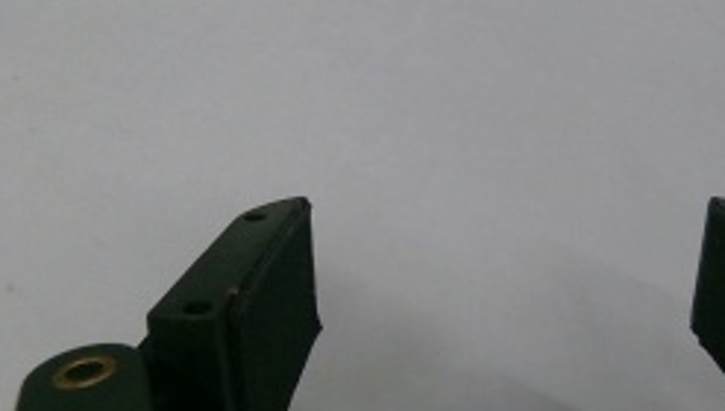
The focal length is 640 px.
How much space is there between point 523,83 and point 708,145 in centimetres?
5.2

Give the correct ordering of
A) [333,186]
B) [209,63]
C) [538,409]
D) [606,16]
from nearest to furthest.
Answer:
[538,409], [333,186], [209,63], [606,16]

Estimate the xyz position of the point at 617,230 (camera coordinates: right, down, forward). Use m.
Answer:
(0.059, 0.006, 0.140)

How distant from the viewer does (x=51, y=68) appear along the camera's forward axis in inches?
6.71

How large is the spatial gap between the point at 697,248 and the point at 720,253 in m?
0.06

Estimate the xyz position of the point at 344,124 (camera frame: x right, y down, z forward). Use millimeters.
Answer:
(-4, -20, 161)

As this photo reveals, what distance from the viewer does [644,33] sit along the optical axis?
0.626 feet

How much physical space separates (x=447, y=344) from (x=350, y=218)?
0.04m

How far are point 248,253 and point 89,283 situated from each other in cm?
6.6

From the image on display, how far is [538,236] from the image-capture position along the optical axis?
139mm

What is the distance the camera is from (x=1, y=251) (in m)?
0.14

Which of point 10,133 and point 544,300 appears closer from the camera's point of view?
point 544,300

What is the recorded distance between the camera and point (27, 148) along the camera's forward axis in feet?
0.50

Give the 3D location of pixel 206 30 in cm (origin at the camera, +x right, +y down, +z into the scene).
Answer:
(-4.2, -4.8, 18.3)

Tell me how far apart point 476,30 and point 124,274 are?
11.8 centimetres

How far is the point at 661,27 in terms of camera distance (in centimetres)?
19.3

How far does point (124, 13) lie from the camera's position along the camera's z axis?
0.611 feet

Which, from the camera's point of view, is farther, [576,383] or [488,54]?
[488,54]

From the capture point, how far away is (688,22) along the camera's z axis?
7.71 inches

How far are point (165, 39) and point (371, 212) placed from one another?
0.08 metres

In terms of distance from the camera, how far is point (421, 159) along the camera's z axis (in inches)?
6.04

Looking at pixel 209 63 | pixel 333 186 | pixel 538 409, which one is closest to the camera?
pixel 538 409
